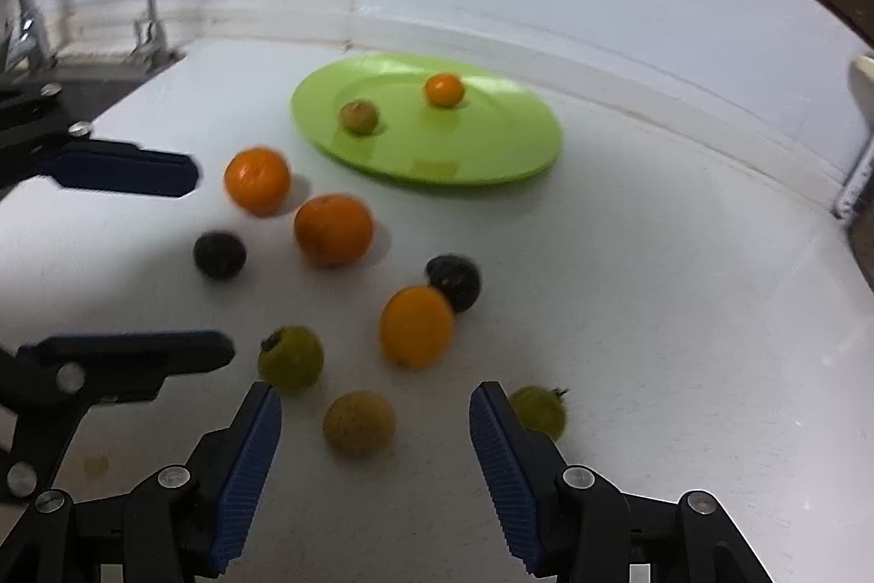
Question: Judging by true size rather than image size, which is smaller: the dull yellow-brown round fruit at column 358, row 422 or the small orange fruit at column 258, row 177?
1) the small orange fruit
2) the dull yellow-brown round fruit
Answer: 2) the dull yellow-brown round fruit

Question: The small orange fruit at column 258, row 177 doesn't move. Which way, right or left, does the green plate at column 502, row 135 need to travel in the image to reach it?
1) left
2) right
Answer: 1) left

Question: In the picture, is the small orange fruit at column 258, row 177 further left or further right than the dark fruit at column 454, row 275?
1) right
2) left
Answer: 2) left

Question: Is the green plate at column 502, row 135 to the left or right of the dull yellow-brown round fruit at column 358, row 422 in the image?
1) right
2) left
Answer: 1) right

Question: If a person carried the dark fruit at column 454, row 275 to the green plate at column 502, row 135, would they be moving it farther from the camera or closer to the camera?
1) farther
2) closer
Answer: 1) farther

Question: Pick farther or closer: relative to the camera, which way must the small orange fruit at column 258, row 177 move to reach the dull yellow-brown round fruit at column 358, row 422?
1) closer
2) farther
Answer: 1) closer

